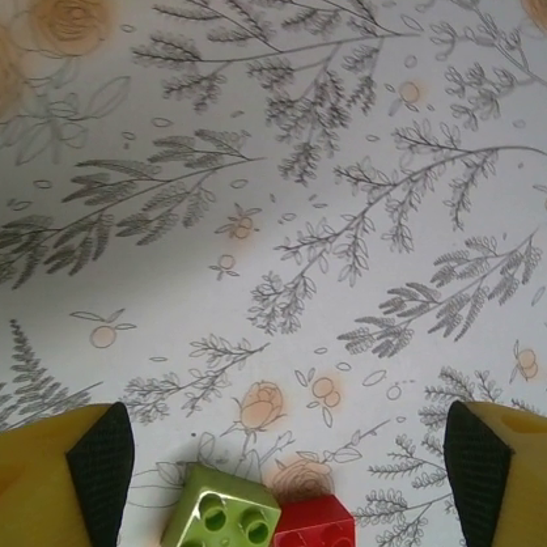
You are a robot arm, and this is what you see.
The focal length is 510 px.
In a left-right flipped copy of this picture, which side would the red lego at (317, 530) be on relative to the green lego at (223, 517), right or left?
left
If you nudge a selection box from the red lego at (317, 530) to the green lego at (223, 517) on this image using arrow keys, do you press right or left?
left
